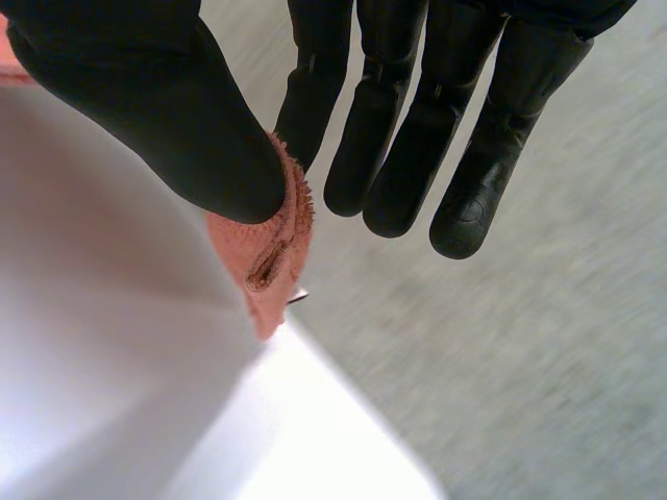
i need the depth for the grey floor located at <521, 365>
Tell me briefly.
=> The camera is 56.8 centimeters from the grey floor located at <521, 365>.
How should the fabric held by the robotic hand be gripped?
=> Pinch it firmly between thumb and finger.
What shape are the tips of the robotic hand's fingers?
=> The fingertips are smooth and rounded.
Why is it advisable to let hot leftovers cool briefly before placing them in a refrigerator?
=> Very hot food can warm the refrigerator's interior and the other food stored inside it.
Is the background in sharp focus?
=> No, the background is noticeably blurred.
